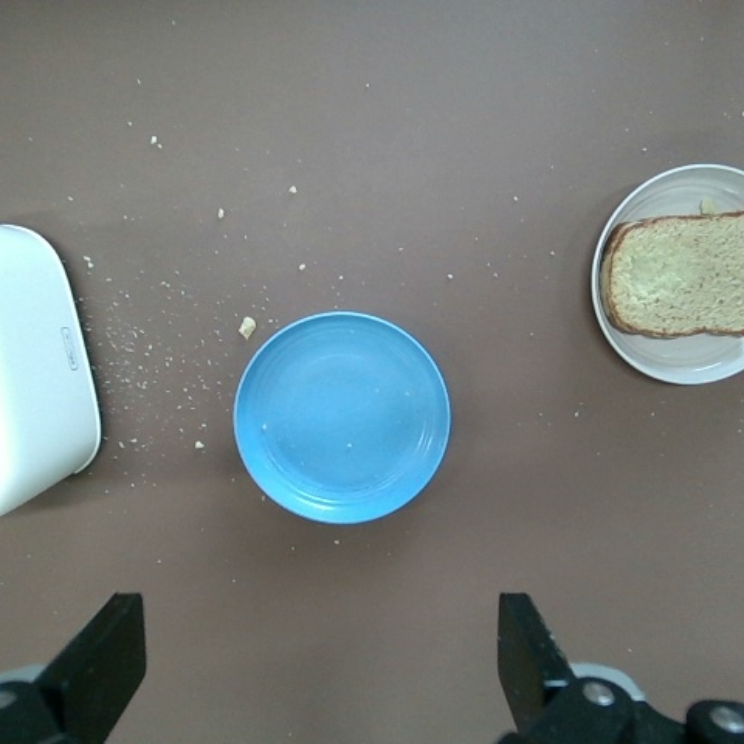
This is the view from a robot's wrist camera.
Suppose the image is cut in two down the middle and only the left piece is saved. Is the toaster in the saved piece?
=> Yes
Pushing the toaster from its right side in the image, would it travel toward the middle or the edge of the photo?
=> The edge
